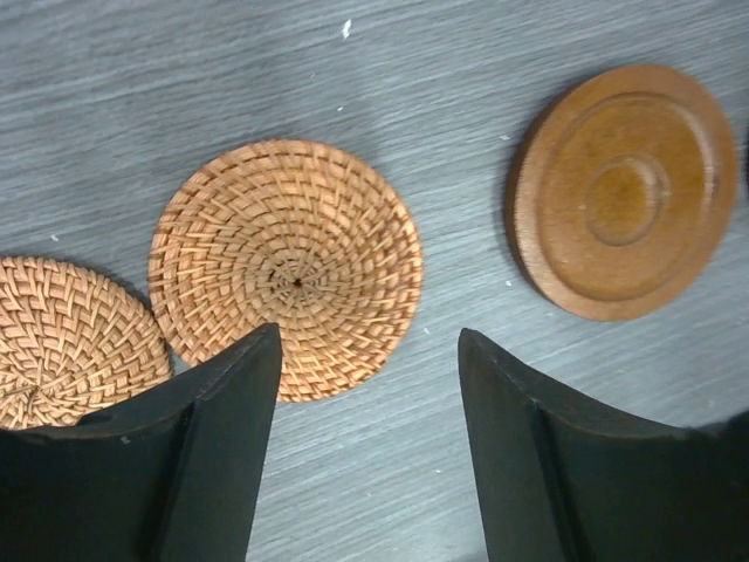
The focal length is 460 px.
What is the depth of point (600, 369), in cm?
22.9
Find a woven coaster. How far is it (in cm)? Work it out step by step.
Pixel: (287, 233)
Endpoints: (162, 217), (413, 315)
Size in the image = √((413 − 162)² + (315 − 217)²) = 269 px
True size ≈ 10.5 cm
Distance from the camera = focal length × true size / size in the image = 460 × 10.5 / 269 = 18.0 cm
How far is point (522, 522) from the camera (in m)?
0.084
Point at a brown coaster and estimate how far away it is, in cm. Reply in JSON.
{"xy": [623, 186], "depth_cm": 20.2}
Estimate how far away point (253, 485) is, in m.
0.114
